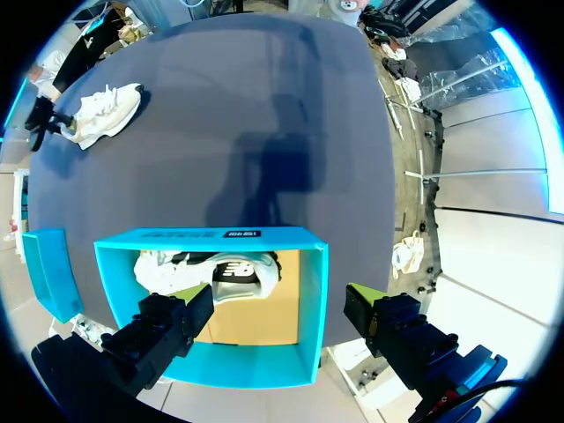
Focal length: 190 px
What distance is the spot at (x=359, y=90) from the camera at?
35 centimetres
Estimate how far the spot at (x=433, y=271) lies from the spot at (x=165, y=115) in the physical scene.
221 centimetres
What's the z-distance of the spot at (x=433, y=271) from the camera?
134 centimetres
Is the camera closer to the spot at (x=266, y=233) than to the spot at (x=176, y=215)? (Y/N)
Y
